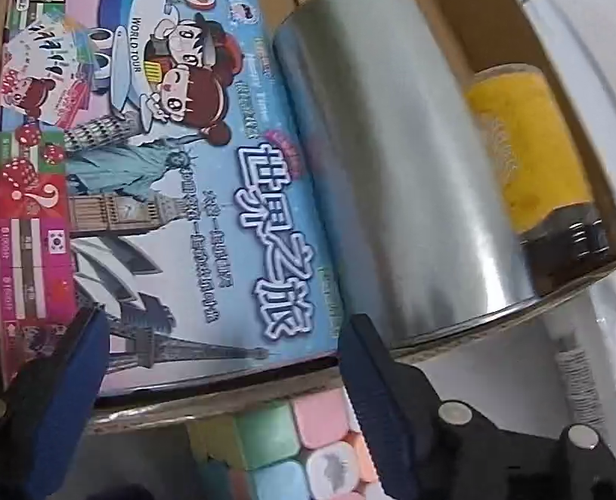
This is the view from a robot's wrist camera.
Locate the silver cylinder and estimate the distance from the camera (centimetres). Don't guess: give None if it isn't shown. (395, 157), 15.8 cm
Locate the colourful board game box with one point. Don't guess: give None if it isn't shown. (146, 157)
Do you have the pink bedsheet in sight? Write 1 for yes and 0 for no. 0
